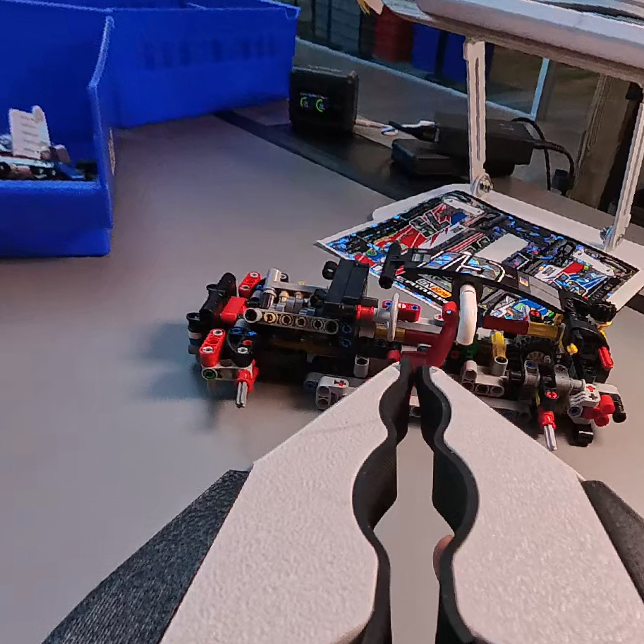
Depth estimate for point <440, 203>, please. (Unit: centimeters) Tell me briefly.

In camera coordinates, point <440, 203> has a depth of 51.9 centimeters.

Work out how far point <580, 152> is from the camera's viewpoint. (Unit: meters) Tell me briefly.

The estimated depth of point <580, 152> from the camera is 2.543 meters.

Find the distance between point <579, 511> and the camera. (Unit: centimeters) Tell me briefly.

The distance from the camera to point <579, 511> is 7.9 centimeters.

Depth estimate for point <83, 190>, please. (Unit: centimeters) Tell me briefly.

The camera sees point <83, 190> at a depth of 38.4 centimeters.

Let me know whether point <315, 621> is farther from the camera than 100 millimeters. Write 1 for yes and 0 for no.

0

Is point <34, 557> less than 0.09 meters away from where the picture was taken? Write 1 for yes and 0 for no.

0

